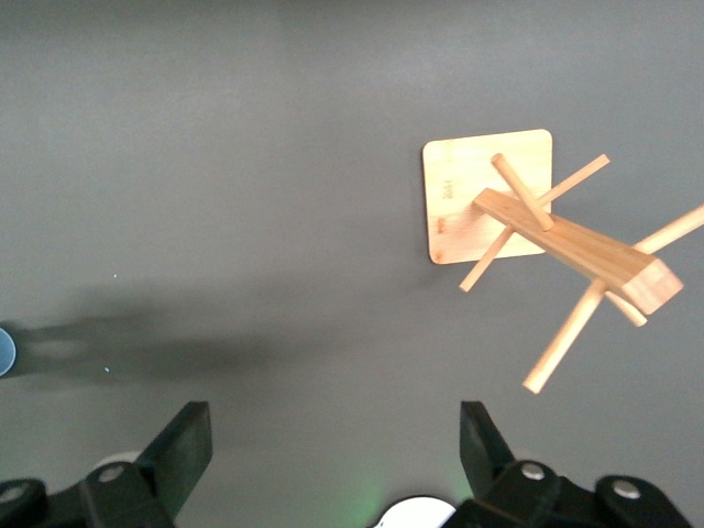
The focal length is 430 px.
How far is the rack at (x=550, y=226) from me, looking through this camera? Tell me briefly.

33.8 centimetres, roughly.

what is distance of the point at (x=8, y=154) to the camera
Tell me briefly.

54.8 centimetres, roughly.

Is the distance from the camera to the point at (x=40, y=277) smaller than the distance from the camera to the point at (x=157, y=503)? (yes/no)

No.

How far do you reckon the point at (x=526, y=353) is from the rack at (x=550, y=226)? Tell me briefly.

About 33.7 centimetres, straight-line.

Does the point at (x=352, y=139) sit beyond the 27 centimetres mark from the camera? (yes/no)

Yes.

